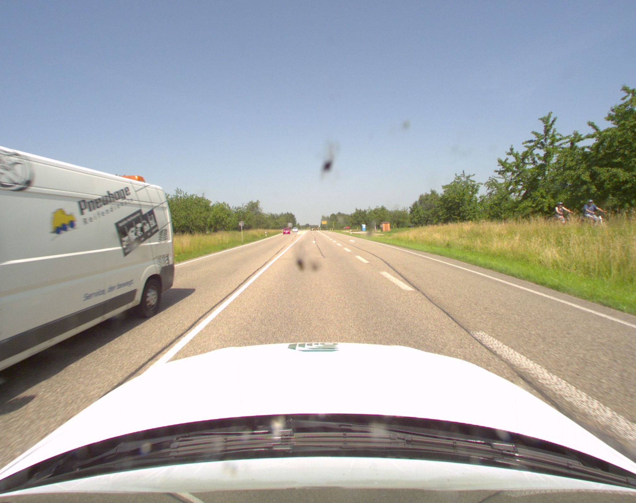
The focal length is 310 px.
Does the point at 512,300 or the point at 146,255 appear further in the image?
the point at 512,300

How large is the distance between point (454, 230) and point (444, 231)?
1.33m

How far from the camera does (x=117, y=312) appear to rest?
461cm

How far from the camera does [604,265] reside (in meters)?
8.73

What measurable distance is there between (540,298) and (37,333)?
313 inches

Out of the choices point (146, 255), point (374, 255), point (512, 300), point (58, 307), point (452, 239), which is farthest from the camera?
point (452, 239)

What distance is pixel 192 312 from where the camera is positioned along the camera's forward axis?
5.94 m

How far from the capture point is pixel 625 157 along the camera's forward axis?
1694cm

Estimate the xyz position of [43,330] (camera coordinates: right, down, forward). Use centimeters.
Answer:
(-288, 82, 322)

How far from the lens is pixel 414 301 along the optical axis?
21.1ft

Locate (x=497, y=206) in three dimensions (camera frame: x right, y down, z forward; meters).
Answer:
(21.33, -5.43, 37.21)

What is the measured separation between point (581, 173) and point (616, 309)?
16.8 metres

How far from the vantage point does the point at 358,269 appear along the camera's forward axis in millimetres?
11350

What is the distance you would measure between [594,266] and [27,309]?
12.4m

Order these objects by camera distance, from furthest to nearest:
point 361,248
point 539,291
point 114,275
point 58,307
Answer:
point 361,248, point 539,291, point 114,275, point 58,307

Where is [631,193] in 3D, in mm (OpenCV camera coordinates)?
(16778, -3141, 16882)

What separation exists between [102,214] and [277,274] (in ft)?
22.2

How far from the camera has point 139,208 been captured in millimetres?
5128

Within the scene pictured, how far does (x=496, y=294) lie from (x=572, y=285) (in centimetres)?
190

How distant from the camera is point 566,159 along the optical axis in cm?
1898

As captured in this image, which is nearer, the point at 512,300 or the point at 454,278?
the point at 512,300

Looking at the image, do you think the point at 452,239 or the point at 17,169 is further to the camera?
the point at 452,239

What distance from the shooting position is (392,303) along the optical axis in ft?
20.9
